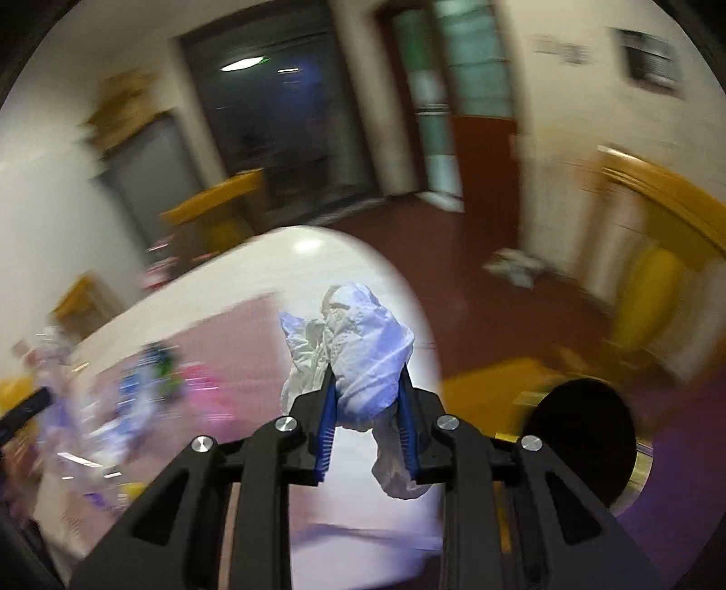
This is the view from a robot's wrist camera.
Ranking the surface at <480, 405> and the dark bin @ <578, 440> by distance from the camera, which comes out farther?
surface at <480, 405>
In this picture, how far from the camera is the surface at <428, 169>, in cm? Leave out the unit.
274.8
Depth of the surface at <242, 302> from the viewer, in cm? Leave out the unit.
51.6
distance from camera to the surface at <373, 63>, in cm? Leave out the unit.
196.4
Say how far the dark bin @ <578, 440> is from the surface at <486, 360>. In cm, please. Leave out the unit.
82.0
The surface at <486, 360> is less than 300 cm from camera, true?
Yep.
